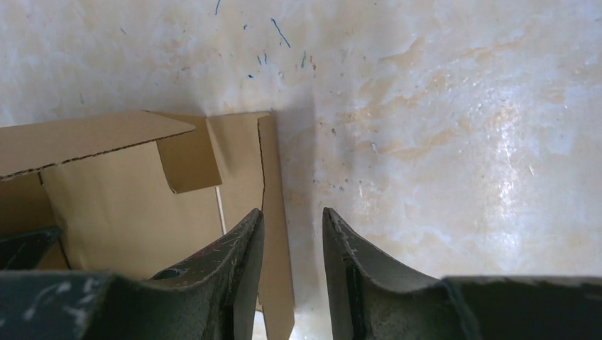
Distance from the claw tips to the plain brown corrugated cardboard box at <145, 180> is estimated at 211 mm.
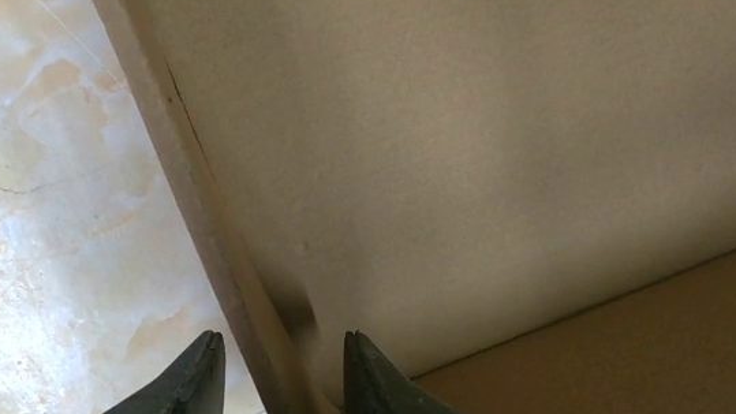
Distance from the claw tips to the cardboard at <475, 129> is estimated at 74 mm.
